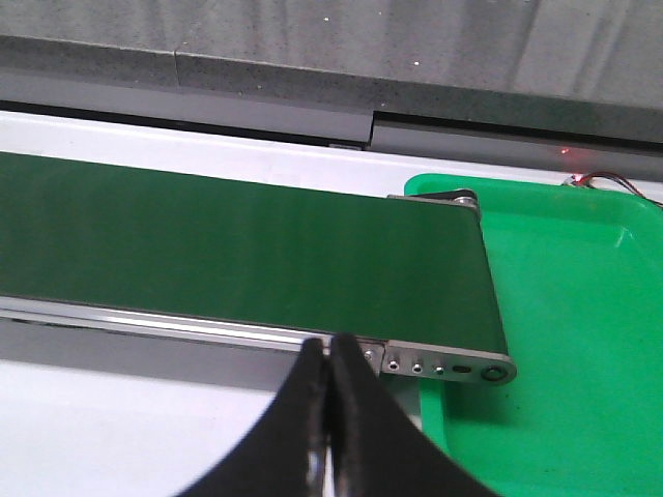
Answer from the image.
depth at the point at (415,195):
0.447 meters.
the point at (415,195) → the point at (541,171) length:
0.234 meters.
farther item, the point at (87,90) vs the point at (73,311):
The point at (87,90).
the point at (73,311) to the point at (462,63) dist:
0.477 meters.
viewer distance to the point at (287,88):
0.550 meters.
